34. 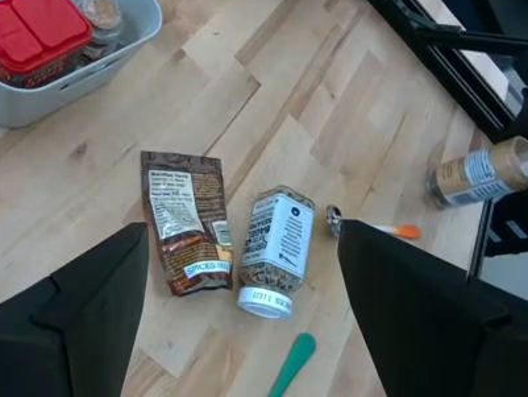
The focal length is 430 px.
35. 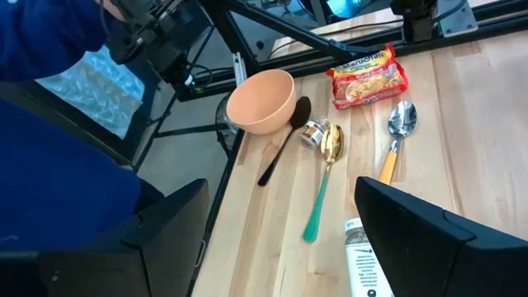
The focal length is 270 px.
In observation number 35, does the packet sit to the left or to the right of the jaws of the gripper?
Right

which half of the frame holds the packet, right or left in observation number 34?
Left

